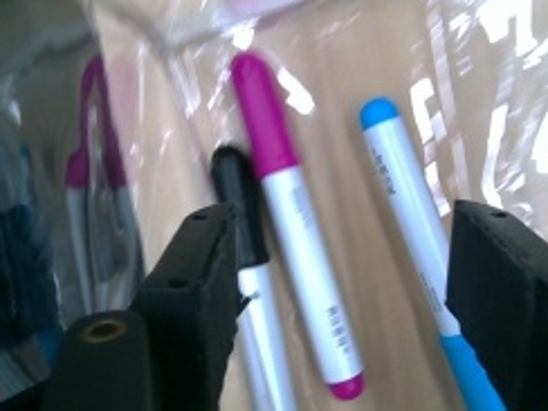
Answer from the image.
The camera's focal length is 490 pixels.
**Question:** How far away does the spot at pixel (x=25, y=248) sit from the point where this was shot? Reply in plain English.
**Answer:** From the lens, the spot at pixel (x=25, y=248) is about 0.247 metres away.

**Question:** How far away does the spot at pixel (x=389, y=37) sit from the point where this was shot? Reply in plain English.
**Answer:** From the lens, the spot at pixel (x=389, y=37) is about 0.186 metres away.

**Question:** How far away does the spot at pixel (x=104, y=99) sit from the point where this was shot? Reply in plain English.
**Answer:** From the lens, the spot at pixel (x=104, y=99) is about 0.208 metres away.

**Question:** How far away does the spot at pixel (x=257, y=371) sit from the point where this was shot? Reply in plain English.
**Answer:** From the lens, the spot at pixel (x=257, y=371) is about 0.189 metres away.

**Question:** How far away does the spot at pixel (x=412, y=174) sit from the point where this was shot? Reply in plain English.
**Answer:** From the lens, the spot at pixel (x=412, y=174) is about 0.174 metres away.

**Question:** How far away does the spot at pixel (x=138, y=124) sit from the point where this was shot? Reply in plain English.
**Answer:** From the lens, the spot at pixel (x=138, y=124) is about 0.203 metres away.

